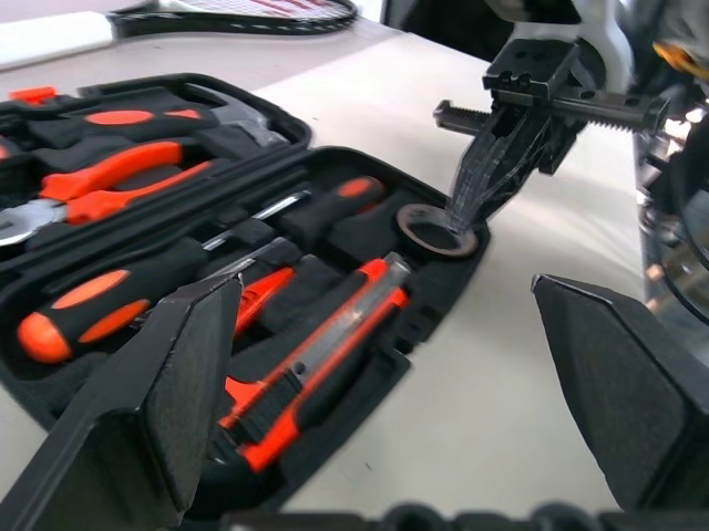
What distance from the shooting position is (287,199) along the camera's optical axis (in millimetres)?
257

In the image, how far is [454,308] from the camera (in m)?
0.24

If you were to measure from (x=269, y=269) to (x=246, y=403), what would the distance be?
7.2 centimetres

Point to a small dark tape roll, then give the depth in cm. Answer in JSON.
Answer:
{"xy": [438, 231], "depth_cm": 26.6}

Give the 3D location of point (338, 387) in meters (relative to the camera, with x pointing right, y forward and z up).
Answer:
(-0.007, 0.183, -0.050)

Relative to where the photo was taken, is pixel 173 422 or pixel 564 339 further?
pixel 564 339

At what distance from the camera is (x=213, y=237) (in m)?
0.23

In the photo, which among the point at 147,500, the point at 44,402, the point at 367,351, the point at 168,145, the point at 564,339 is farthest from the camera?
the point at 168,145

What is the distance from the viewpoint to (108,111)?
0.28m

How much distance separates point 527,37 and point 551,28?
0.037 ft

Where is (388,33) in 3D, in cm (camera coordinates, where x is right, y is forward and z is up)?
(4.8, 61.7, 33.4)

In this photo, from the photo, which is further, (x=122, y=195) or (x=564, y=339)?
(x=122, y=195)

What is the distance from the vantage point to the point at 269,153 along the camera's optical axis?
27.3 centimetres

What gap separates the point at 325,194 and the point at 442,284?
0.09 meters

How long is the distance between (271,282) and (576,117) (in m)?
0.17

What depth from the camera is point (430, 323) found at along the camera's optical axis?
20.9 centimetres

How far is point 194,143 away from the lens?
0.27m

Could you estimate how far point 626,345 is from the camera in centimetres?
7.0
